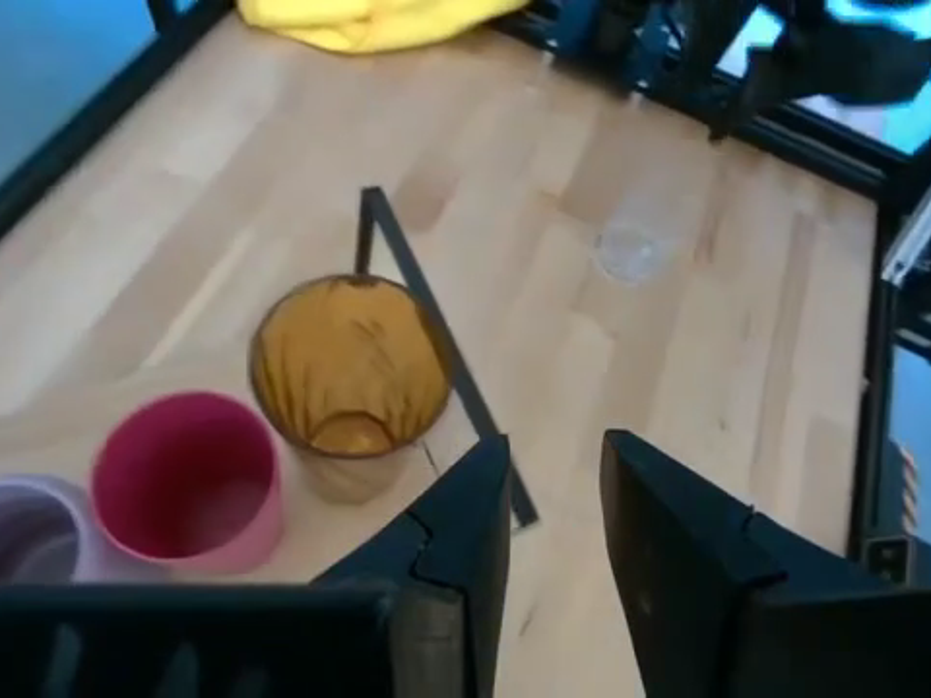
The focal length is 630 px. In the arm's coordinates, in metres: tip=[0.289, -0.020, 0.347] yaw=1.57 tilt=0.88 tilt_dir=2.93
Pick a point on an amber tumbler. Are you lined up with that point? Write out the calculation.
Amber tumbler: pixel (348, 365)
Spot straight below the gripper: (372, 635)
Offset right in the image ≈ -0.034 m
Offset up in the image ≈ 0.133 m
Image right, in the arm's axes = (cos(yaw), sin(yaw)) = (cos(1.57), sin(1.57)) = (0.001, 1.000)
Image up, in the arm's axes = (-sin(yaw), cos(yaw)) = (-1.000, 0.001)
Move = offset right × image right + offset up × image up = -0.034 × (0.001, 1.000) + 0.133 × (-1.000, 0.001) = (-0.133, -0.034) m
Target = tip + move = (0.289, -0.020) + (-0.133, -0.034) = (0.156, -0.054) m
Length of the move = √((-0.133)² + (-0.034)²) = 0.137 m
Lined up (within 0.02 m)? 0.137 ≥ 0.02, so no
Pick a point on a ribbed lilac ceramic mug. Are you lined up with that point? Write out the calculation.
Ribbed lilac ceramic mug: pixel (6, 532)
Spot straight below the gripper: (372, 635)
Offset right in the image ≈ -0.189 m
Offset up in the image ≈ 0.035 m
Image right, in the arm's axes = (cos(yaw), sin(yaw)) = (cos(1.57), sin(1.57)) = (0.001, 1.000)
Image up, in the arm's axes = (-sin(yaw), cos(yaw)) = (-1.000, 0.001)
Move = offset right × image right + offset up × image up = -0.189 × (0.001, 1.000) + 0.035 × (-1.000, 0.001) = (-0.035, -0.189) m
Target = tip + move = (0.289, -0.020) + (-0.035, -0.189) = (0.254, -0.209) m
Length of the move = √((-0.035)² + (-0.189)²) = 0.192 m
Lined up (within 0.02 m)? 0.192 ≥ 0.02, so no
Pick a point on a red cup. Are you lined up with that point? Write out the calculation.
Red cup: pixel (189, 464)
Spot straight below the gripper: (372, 635)
Offset right in the image ≈ -0.110 m
Offset up in the image ≈ 0.072 m
Image right, in the arm's axes = (cos(yaw), sin(yaw)) = (cos(1.57), sin(1.57)) = (0.001, 1.000)
Image up, in the arm's axes = (-sin(yaw), cos(yaw)) = (-1.000, 0.001)
Move = offset right × image right + offset up × image up = -0.110 × (0.001, 1.000) + 0.072 × (-1.000, 0.001) = (-0.072, -0.110) m
Target = tip + move = (0.289, -0.020) + (-0.072, -0.110) = (0.217, -0.130) m
Length of the move = √((-0.072)² + (-0.110)²) = 0.131 m
Lined up (within 0.02 m)? 0.131 ≥ 0.02, so no
